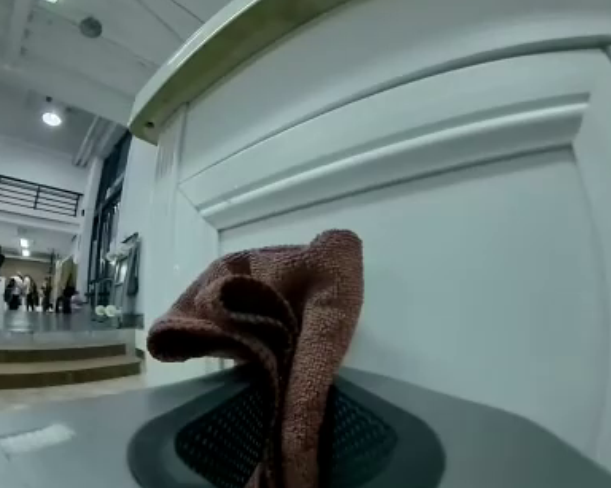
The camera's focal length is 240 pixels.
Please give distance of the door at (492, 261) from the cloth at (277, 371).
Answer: about 94 millimetres
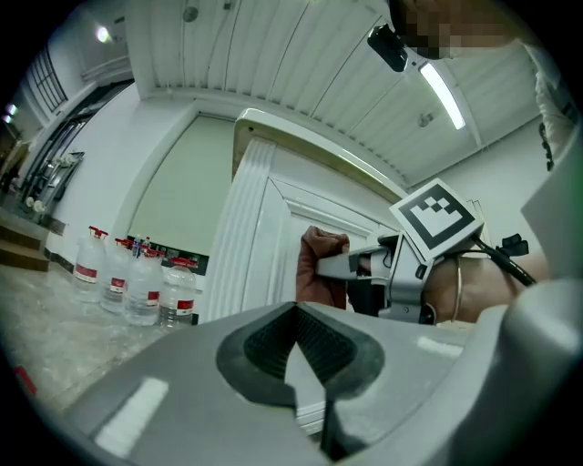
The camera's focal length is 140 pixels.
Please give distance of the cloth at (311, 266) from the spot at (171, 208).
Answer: about 1616 millimetres
